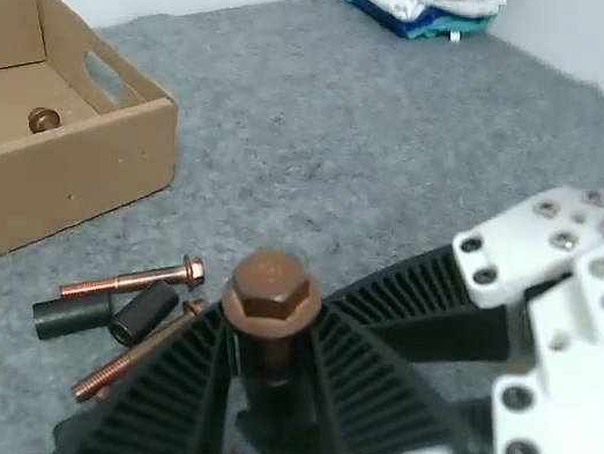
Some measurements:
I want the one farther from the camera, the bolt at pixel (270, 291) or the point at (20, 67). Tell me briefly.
The point at (20, 67) is the more distant one.

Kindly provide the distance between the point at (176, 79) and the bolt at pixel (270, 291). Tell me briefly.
The distance is about 390 millimetres.

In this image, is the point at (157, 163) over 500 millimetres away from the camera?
nope

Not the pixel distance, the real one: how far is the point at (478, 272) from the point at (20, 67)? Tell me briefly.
Best guess: 414 millimetres.

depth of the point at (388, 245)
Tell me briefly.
That's 355 millimetres.

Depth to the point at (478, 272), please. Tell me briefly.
Roughly 124 millimetres from the viewpoint.

